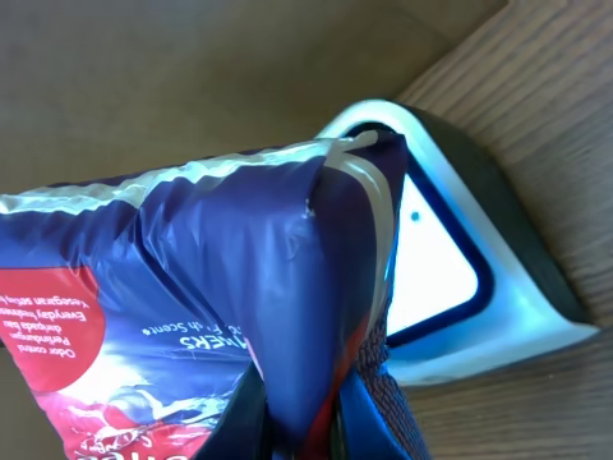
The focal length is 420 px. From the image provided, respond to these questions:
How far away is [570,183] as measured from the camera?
0.19 meters

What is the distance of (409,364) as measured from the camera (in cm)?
17.8

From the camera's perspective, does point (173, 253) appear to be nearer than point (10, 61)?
Yes

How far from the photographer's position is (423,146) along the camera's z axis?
0.498ft

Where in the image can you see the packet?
[162, 307]

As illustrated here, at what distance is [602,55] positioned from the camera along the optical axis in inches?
7.17

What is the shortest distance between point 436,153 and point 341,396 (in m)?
0.10

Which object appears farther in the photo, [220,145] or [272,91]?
[220,145]

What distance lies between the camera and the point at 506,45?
21.2 centimetres

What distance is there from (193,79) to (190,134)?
0.04 meters

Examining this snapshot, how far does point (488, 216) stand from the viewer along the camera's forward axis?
0.480 ft

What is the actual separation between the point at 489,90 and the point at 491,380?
0.493 ft

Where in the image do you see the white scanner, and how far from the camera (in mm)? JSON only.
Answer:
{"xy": [456, 300], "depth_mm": 157}

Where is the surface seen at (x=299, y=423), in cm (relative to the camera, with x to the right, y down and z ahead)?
(-0.1, 3.4, 7.3)

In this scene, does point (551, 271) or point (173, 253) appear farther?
point (551, 271)

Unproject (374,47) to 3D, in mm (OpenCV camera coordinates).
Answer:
(36, -97, 221)

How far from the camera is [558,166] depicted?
0.634ft

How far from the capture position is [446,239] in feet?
0.51

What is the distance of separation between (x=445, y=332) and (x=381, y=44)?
150mm
